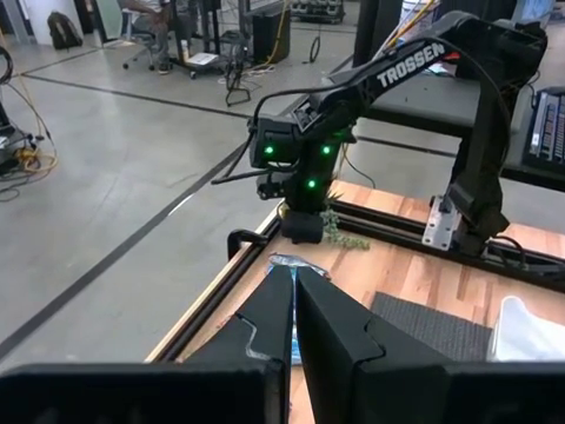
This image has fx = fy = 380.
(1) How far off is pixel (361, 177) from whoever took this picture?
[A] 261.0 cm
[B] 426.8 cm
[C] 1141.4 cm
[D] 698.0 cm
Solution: A
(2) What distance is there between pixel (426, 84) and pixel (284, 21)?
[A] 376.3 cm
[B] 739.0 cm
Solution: A
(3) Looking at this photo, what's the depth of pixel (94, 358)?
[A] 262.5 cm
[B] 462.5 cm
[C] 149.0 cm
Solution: C
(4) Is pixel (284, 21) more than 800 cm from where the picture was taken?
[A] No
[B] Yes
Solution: A
